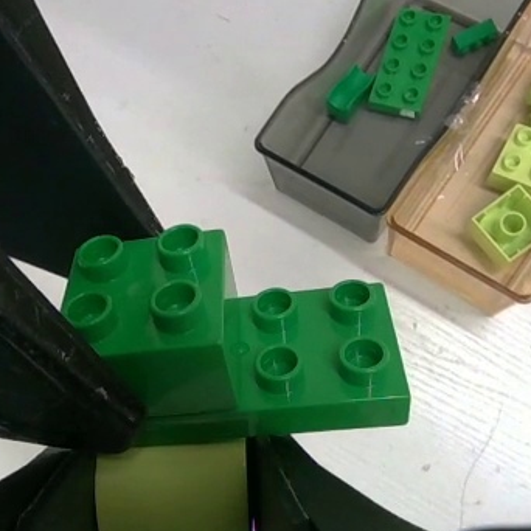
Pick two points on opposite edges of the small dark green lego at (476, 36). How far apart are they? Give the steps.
Real size ~ 2.7 cm
Opposite edges: (454, 47), (496, 27)
Apparent size = sqrt((496 - 454)**2 + (47 - 27)**2) = 47 px
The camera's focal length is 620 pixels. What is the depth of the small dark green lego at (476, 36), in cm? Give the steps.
Depth = focal length * real size / apparent size = 620 * 2.7 / 47 = 35.6 cm
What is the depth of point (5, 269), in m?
0.09
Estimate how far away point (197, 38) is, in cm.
41.1
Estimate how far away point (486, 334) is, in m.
0.35
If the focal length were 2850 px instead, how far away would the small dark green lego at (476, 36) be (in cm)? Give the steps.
Depth = focal length * real size / apparent size = 2850 * 2.7 / 47 = 163.7 cm
